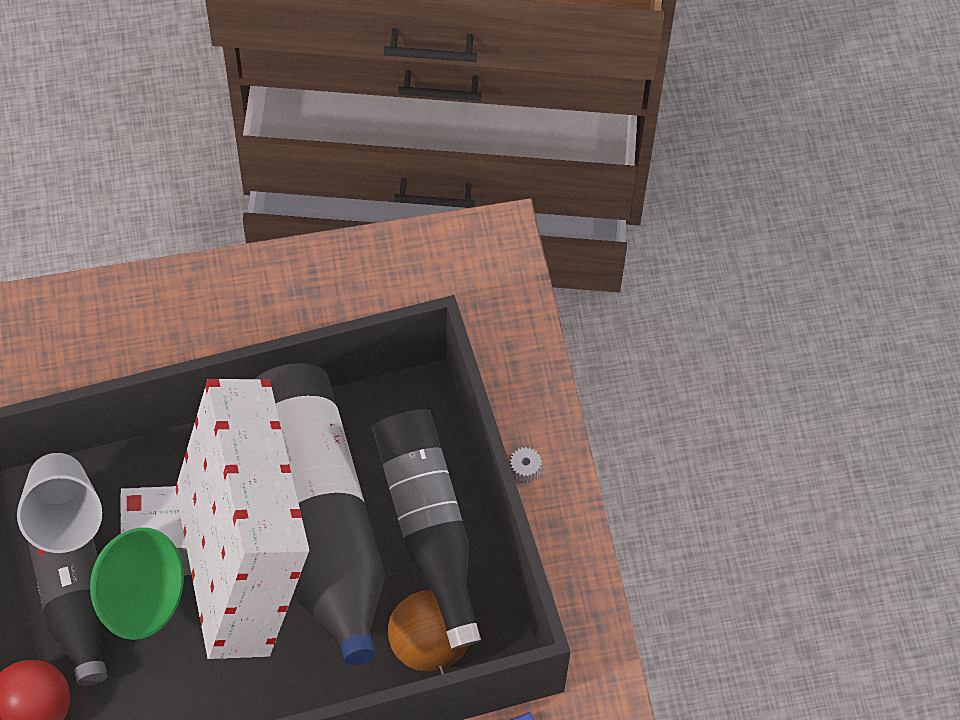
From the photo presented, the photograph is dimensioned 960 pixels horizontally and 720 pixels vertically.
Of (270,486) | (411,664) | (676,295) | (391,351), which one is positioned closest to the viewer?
(270,486)

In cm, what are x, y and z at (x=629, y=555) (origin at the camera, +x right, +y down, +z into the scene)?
(20.1, 26.4, 311.4)

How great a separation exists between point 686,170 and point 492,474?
1.161 m

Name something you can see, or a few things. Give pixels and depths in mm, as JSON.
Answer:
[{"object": "box", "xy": [240, 518], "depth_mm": 2089}, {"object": "gear", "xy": [526, 459], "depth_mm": 2402}]

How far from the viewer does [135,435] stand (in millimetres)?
2413

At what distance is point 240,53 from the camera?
9.875 ft

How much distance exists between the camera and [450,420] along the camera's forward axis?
2.431 meters

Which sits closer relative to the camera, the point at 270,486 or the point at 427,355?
the point at 270,486

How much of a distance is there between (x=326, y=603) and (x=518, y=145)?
1.182 metres

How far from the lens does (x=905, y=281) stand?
10.867 ft

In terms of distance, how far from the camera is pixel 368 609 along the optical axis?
217.7 cm

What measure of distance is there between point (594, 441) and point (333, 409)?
0.950 meters

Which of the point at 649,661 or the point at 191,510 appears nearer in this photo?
the point at 191,510

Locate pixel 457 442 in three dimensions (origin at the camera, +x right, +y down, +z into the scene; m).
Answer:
(-0.024, 0.086, 2.420)

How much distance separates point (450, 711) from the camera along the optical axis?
2252 mm

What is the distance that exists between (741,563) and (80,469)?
1.141 m

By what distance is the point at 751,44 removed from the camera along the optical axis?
11.455 feet

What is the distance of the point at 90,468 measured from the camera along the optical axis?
239.9 cm
